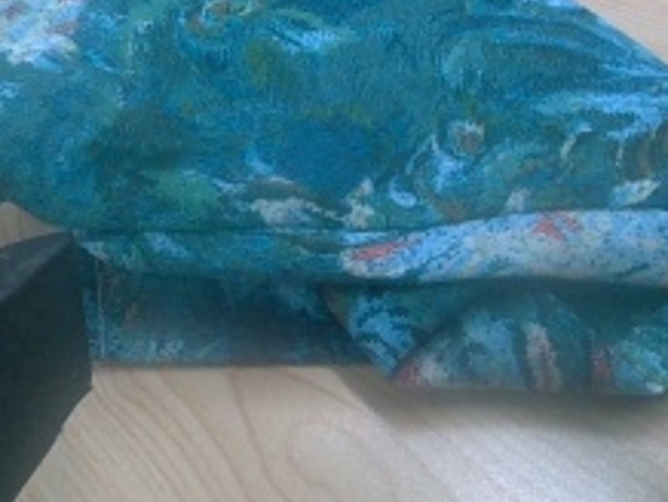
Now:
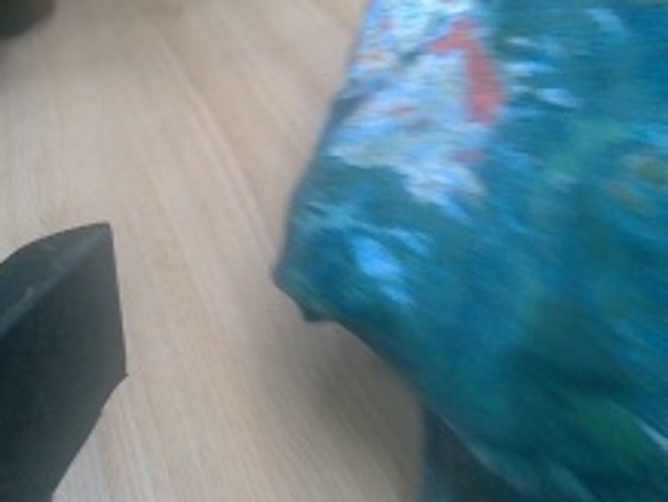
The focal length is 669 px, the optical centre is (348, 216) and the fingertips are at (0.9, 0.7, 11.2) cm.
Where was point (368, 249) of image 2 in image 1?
out of view
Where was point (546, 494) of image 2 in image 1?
[149, 261]
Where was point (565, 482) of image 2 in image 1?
[159, 244]
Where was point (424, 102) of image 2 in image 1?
out of view
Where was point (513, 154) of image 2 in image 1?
[100, 16]
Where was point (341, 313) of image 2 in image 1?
out of view
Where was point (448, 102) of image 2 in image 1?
out of view
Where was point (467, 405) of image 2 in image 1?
[59, 203]
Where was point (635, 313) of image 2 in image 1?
[209, 106]
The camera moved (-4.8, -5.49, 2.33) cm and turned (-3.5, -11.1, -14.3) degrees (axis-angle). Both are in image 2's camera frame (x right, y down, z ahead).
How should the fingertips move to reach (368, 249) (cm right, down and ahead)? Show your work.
Same point in image 1: out of view, so can't triangulate
Depth ≈ 12.7 cm
Right of the camera = (x - centre x) × depth / focal length = (368 - 348) × 12.7 / 669 = 0.4 cm
Down from the camera = (y - centre y) × depth / focal length = (249 - 216) × 12.7 / 669 = 0.6 cm
Offset = (right, down, depth) - fingertips = (0.4, 0.6, 12.7) - (0.9, 0.7, 11.2) = (-0.5, -0.1, 1.5) cm
If I closed now, would that point be between the fingertips? maybe
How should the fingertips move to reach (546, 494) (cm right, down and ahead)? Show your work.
Same point in image 1: (149, 261)
Lens distortion: small
Without the rotation = (149, 261) rotated by (3.5, 11.1, 14.3) degrees = (283, 187)
Disparity in y = 187 - 494 = -307 px
Pixels from centre = 187 - 216 = -29 px
Depth = (focal length × move down - pixels from centre × move ahead) / disparity = (669 × (-5.49) - (-29) × 2.33) / (-307) = (-3672.81 - (-67.57)) / (-307) = -3605.24 / (-307) = 11.7 cm
Right of the camera = (x - centre x) × depth / focal length = (546 - 348) × 11.7 / 669 = 3.5 cm
Down from the camera = (y - centre y) × depth / focal length = (494 - 216) × 11.7 / 669 = 4.9 cm
Offset = (right, down, depth) - fingertips = (3.5, 4.9, 11.7) - (0.9, 0.7, 11.2) = (2.6, 4.2, 0.5) cm
If I closed now, would that point be between the fingertips? no
